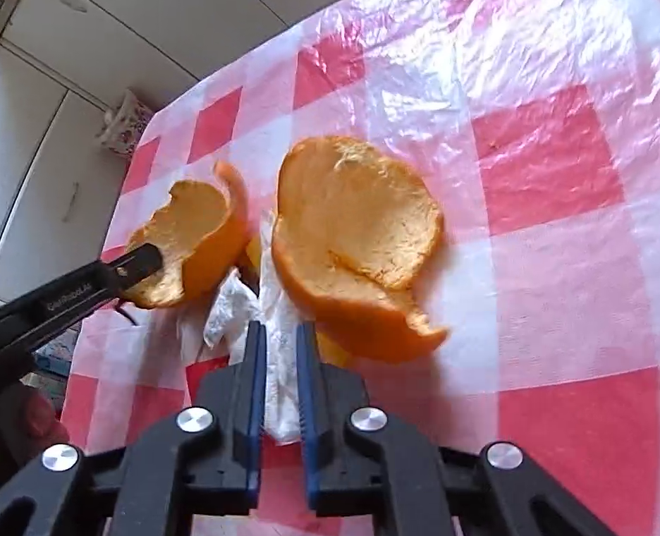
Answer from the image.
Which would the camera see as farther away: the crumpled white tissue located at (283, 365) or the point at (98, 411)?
The point at (98, 411)

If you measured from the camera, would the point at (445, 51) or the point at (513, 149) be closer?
The point at (513, 149)

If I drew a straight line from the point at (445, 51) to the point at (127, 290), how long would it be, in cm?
22.3cm

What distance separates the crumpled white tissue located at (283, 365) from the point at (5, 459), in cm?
13.2cm

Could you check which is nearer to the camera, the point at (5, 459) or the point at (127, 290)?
The point at (5, 459)

